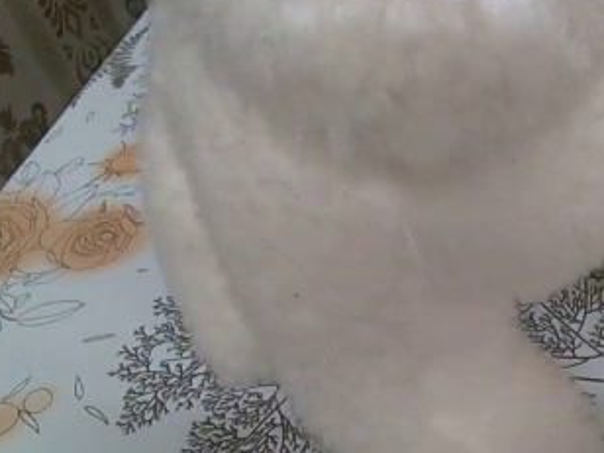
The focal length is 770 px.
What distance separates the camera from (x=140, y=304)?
237 mm

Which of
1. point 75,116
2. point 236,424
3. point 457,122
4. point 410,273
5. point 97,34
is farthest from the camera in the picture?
point 97,34

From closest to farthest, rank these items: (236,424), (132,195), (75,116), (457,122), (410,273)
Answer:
(457,122), (410,273), (236,424), (132,195), (75,116)

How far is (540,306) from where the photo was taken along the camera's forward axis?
7.73 inches

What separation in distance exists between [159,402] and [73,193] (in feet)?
0.345

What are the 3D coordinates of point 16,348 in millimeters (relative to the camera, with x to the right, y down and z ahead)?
(-83, 36, 238)

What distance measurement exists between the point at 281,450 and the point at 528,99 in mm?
122

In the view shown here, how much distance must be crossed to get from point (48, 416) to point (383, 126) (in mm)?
154

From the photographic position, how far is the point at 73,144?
308 mm

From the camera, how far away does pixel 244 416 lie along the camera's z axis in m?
0.198

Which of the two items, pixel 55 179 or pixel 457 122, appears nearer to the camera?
pixel 457 122

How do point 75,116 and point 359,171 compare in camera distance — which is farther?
point 75,116

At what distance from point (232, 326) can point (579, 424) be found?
8.1cm

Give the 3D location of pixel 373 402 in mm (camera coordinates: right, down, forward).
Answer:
(13, 32, 138)

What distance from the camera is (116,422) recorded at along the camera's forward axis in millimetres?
208

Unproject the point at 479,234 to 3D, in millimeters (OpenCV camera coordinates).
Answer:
(28, 1, 116)

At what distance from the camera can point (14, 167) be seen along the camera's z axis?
393 mm

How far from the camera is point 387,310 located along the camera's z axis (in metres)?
0.126

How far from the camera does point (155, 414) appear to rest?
0.206 metres

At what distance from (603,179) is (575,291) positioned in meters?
0.088

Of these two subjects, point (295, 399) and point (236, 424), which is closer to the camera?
point (295, 399)

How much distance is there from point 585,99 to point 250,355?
0.107 m

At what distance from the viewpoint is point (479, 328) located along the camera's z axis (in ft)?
0.435
